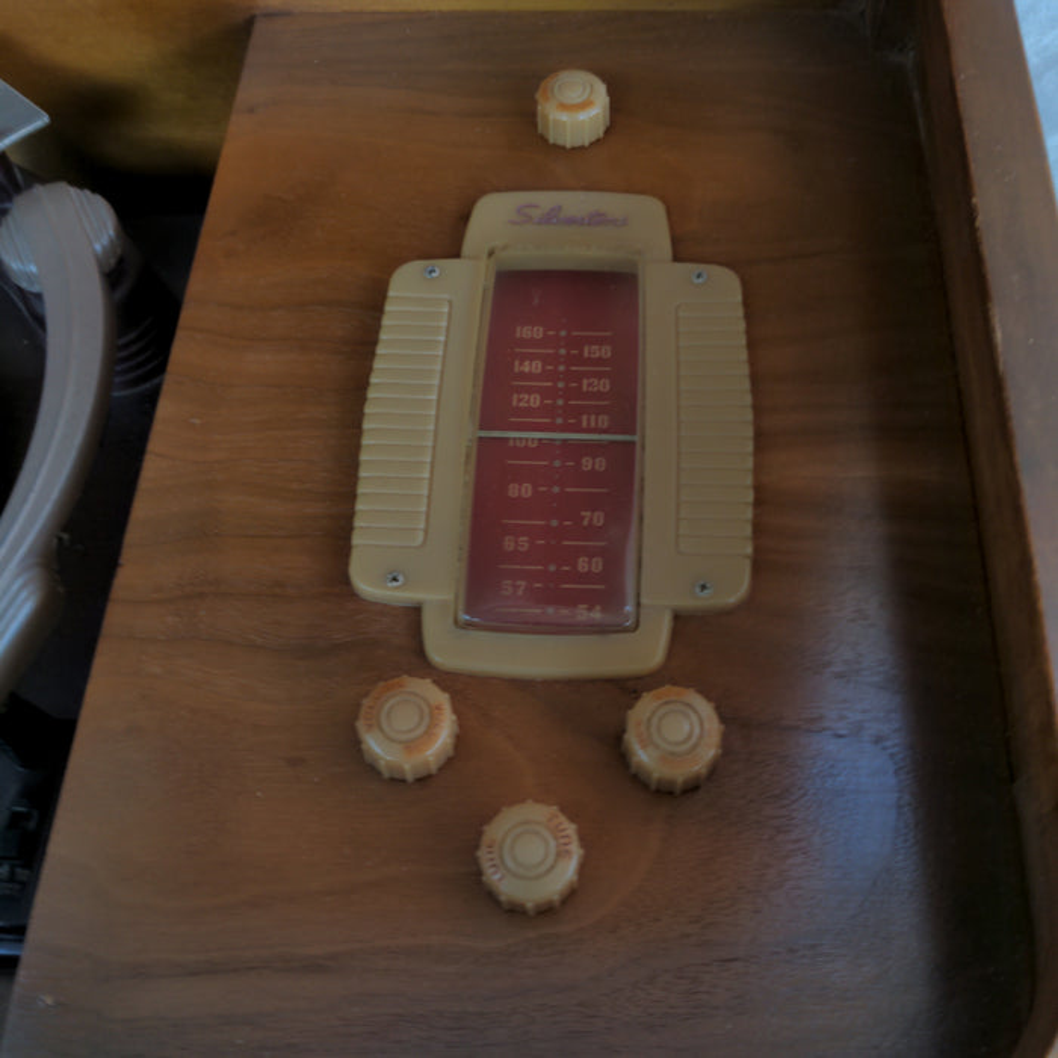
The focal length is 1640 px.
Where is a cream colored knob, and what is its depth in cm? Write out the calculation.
Pixel: (529, 857)
Edges: (529, 801), (531, 913)
Size in the image = sqrt((531 - 529)^2 + (913 - 801)^2) = 112 px
Actual size ≈ 3.1 cm
Distance from the camera = focal length * actual size / size in the image = 1640 * 3.1 / 112 = 45.4 cm
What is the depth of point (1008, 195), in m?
0.493
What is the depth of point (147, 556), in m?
0.519
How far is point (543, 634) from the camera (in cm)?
49.5
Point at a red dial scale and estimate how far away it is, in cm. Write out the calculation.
Pixel: (558, 442)
Edges: (526, 673), (590, 192)
Size in the image = sqrt((590 - 526)^2 + (673 - 192)^2) = 485 px
Actual size ≈ 15.3 cm
Distance from the camera = focal length * actual size / size in the image = 1640 * 15.3 / 485 = 51.7 cm
